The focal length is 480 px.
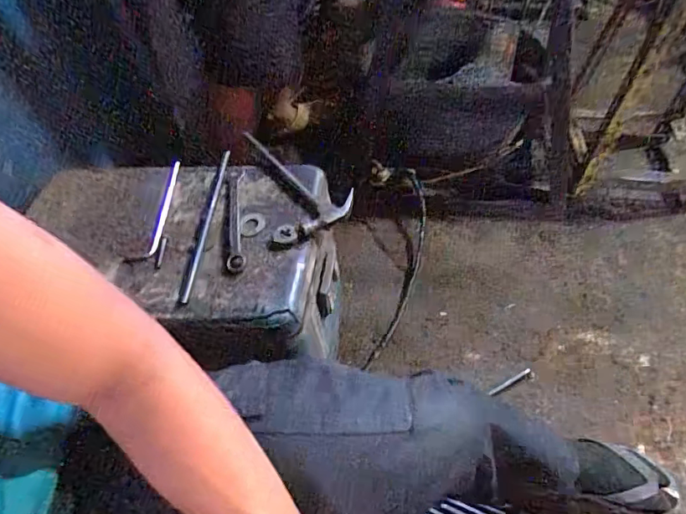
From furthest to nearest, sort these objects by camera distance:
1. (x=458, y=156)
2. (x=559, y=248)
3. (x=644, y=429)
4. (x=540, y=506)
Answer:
1. (x=458, y=156)
2. (x=559, y=248)
3. (x=644, y=429)
4. (x=540, y=506)

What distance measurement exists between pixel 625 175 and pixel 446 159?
0.461m

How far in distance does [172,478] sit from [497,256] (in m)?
0.936

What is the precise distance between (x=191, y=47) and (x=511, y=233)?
0.812 metres

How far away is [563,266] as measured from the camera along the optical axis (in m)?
1.092

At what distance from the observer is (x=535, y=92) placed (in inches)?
42.01

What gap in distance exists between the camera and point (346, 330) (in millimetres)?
1070

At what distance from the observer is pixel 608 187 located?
3.888ft

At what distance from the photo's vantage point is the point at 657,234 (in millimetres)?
1143

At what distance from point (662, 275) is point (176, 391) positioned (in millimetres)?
1131

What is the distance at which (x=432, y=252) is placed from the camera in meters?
1.156

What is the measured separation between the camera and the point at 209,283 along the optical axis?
681 mm

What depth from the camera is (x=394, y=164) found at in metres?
1.278

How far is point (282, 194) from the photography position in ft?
2.527

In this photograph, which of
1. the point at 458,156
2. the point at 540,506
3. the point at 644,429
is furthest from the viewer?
the point at 458,156

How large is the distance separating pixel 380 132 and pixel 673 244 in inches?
30.36

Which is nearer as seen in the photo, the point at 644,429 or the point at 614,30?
the point at 644,429

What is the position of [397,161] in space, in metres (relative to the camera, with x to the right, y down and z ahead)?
(0.146, -0.256, 1.273)

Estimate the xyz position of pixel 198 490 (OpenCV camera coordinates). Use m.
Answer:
(-0.102, 0.167, 0.344)

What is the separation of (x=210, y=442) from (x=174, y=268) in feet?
1.363

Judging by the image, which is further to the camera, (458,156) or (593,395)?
(458,156)

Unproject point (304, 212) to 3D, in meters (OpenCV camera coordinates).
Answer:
(-0.060, -0.070, 0.744)

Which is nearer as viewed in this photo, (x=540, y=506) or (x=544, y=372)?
(x=540, y=506)
